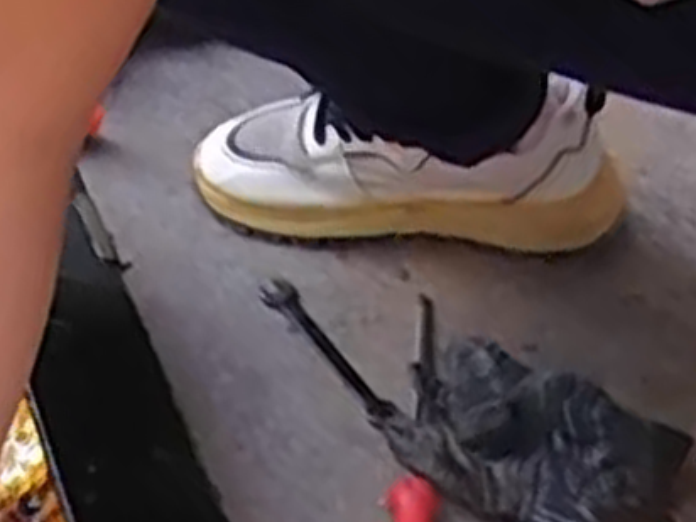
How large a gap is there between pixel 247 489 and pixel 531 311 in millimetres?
197

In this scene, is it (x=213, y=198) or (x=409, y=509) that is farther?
(x=213, y=198)

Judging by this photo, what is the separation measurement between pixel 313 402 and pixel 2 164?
390mm

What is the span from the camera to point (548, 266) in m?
0.753

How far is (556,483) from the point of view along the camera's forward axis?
622 millimetres

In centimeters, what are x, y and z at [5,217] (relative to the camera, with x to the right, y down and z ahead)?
(-8.1, -1.0, 29.7)

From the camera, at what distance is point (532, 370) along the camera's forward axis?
687 mm

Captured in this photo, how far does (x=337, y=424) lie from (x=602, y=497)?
14.4 centimetres

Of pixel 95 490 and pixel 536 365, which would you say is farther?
pixel 536 365

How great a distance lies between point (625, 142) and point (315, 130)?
9.18 inches

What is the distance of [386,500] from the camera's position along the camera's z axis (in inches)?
24.44

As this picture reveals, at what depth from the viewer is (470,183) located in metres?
0.714

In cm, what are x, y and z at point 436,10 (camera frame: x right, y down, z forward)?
(3.5, -10.1, 52.0)

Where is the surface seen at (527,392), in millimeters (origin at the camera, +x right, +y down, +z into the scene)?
(92, 68, 664)

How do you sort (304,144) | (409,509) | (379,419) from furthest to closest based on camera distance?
(304,144), (379,419), (409,509)

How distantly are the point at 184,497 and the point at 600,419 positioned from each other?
9.14 inches

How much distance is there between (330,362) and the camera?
0.683 meters

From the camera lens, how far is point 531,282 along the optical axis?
741 mm

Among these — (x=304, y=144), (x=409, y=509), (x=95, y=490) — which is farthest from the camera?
(x=304, y=144)

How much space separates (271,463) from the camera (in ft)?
2.097

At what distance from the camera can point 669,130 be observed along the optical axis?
2.781 feet

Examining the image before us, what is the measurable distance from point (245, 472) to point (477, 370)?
128mm
